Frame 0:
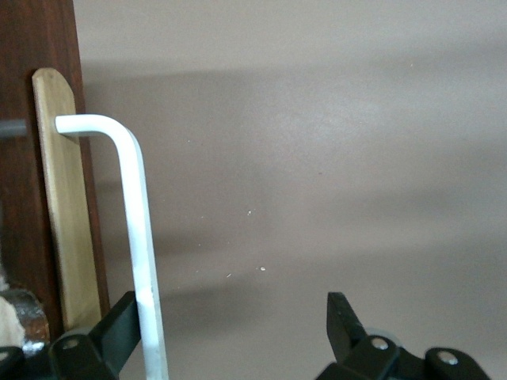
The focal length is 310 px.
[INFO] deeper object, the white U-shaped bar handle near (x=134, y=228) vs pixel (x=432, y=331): pixel (x=432, y=331)
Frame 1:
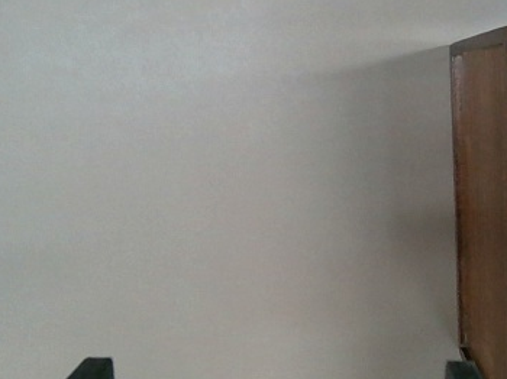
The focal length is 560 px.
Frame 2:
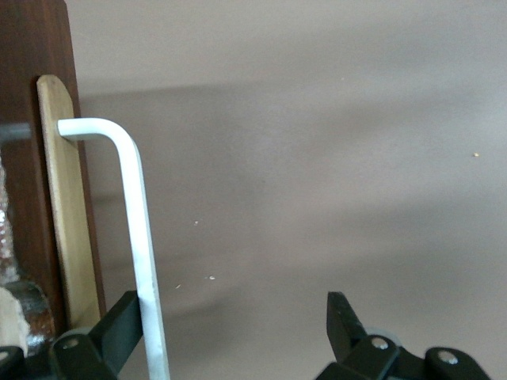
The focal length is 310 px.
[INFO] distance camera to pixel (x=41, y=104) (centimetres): 13.9
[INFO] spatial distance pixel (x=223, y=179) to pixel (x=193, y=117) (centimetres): 6.5
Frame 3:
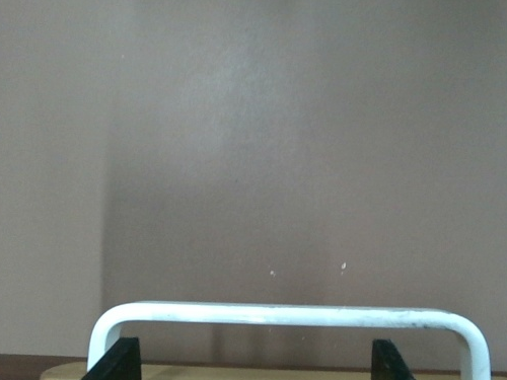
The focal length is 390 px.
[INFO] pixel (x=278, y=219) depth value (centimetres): 30.4
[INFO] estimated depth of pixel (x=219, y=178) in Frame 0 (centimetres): 28.5
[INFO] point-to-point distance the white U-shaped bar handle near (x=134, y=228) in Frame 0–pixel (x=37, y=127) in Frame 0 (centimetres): 6.2
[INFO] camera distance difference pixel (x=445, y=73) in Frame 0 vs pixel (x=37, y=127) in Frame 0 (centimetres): 16.3
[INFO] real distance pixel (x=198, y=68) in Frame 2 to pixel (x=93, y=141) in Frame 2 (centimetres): 12.2
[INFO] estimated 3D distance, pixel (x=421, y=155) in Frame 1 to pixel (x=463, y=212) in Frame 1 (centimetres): 7.7
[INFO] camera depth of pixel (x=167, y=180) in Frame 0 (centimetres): 28.2
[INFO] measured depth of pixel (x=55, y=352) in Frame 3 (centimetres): 31.9
